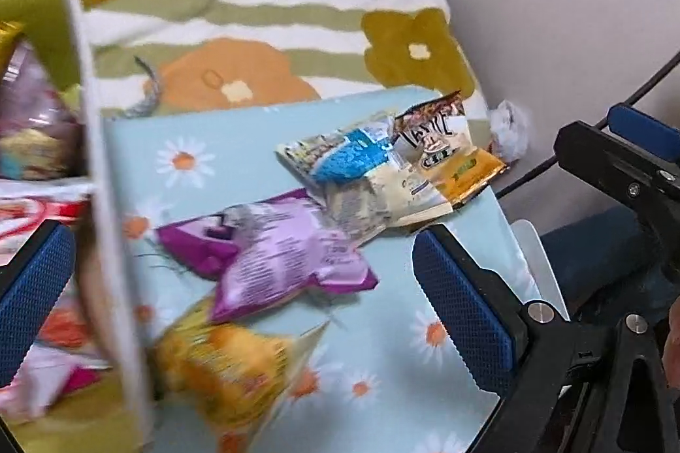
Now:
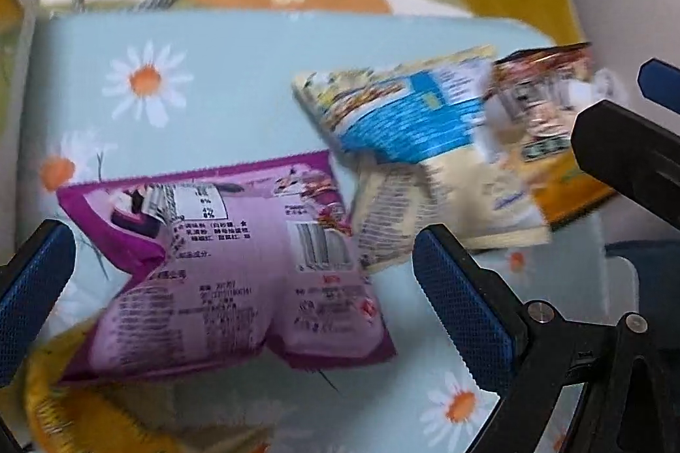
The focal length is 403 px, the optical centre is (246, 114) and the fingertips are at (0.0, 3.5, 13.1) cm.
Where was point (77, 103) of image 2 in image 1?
[140, 180]
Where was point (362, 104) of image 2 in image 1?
[324, 153]
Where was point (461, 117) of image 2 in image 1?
[381, 147]
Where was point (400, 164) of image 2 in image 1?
[351, 181]
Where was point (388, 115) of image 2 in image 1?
[340, 156]
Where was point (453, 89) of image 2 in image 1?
[374, 134]
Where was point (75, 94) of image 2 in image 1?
[137, 175]
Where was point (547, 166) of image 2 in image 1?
[441, 169]
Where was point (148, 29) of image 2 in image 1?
[174, 128]
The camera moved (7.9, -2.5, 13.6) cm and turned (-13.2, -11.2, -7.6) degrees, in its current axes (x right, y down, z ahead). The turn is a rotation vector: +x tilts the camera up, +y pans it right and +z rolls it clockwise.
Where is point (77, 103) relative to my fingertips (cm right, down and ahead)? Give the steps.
Same point in image 1: (140, 180)
Lens distortion: small
Without the rotation = (140, 180) rotated by (13.2, 11.2, 7.6) degrees = (220, 77)
Parallax in x = 220 - 77 = 143 px
Pixels from centre = 220 - 246 = -26 px
Depth = (focal length * move right - pixels from centre * move ahead) / parallax = (403 * 7.9 - (-26) * 13.6) / 143 = (3183.7 - (-353.6)) / 143 = 3537.3 / 143 = 24.7 cm
Right of the camera ~ -11.1 cm
Down from the camera ~ -0.7 cm
From the fingertips = (right, down, depth) - fingertips = (-11.1, -0.7, 24.7) - (0.0, 3.5, 13.1) = (-11.1, -4.2, 11.6) cm
Between the fingers? no
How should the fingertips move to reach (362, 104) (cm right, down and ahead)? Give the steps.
Same point in image 1: (324, 153)
Lens distortion: small
Without the rotation = (324, 153) rotated by (13.2, 11.2, 7.6) degrees = (410, 75)
Parallax in x = 410 - 362 = 48 px
Pixels from centre = 410 - 246 = 164 px
Depth = (focal length * move right - pixels from centre * move ahead) / parallax = (403 * 7.9 - 164 * 13.6) / 48 = (3183.7 - 2230.4) / 48 = 953.3 / 48 = 19.9 cm
Right of the camera = (x - centre x) * depth / focal length = (362 - 246) * 19.9 / 403 = 5.7 cm
Down from the camera = (y - centre y) * depth / focal length = (104 - 114) * 19.9 / 403 = -0.5 cm
From the fingertips = (right, down, depth) - fingertips = (5.7, -0.5, 19.9) - (0.0, 3.5, 13.1) = (5.7, -4.0, 6.8) cm
Between the fingers? no
